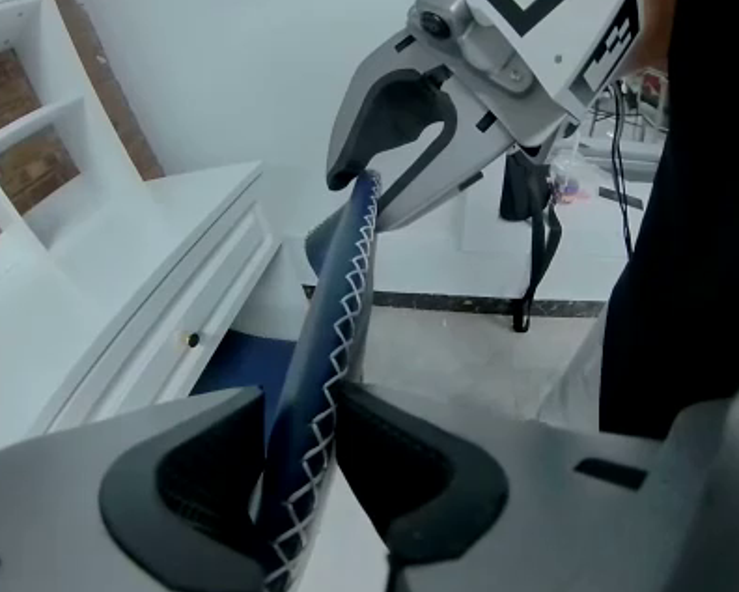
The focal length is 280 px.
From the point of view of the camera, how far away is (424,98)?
0.532 ft

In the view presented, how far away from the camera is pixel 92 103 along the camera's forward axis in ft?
1.022

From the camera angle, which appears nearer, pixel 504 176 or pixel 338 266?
pixel 338 266

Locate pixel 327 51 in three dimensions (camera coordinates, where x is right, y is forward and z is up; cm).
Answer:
(-6.6, 50.5, 56.2)

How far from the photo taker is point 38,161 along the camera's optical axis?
357 millimetres

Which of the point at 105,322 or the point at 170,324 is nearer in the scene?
the point at 105,322

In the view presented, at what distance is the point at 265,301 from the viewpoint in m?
0.686

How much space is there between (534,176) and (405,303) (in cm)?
61.5

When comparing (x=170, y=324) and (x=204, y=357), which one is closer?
(x=170, y=324)

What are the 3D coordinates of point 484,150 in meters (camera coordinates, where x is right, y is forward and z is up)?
(0.061, 0.132, 0.071)

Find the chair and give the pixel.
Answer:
(331,312)

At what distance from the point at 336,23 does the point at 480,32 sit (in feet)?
1.973

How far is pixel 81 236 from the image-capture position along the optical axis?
332 millimetres

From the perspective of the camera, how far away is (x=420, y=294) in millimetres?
1068

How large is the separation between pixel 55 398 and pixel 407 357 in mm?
948

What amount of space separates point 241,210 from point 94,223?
32.2 centimetres

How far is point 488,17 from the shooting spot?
8.9 centimetres

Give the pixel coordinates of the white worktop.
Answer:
(19, 338)

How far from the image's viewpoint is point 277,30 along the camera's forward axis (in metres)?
0.463
